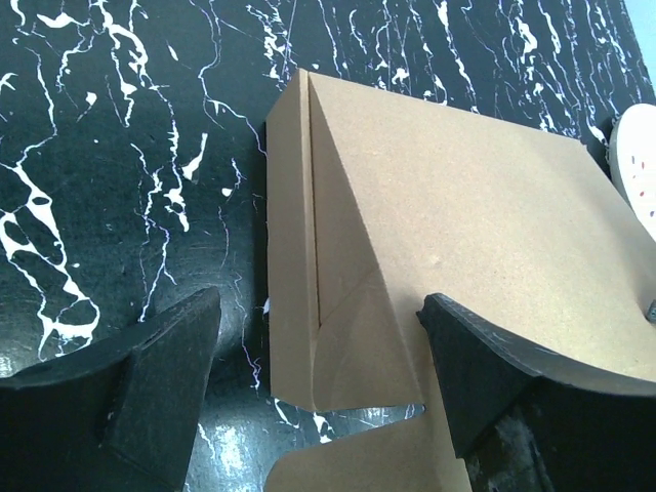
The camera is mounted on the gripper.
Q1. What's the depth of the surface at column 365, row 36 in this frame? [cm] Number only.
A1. 32.8

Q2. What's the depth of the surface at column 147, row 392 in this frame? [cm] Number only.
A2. 9.0

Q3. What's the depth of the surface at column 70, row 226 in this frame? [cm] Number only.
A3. 20.7

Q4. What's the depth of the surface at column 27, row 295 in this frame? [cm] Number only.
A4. 19.3

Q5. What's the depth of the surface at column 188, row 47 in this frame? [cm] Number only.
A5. 25.6

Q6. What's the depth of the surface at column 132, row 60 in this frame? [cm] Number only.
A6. 23.8

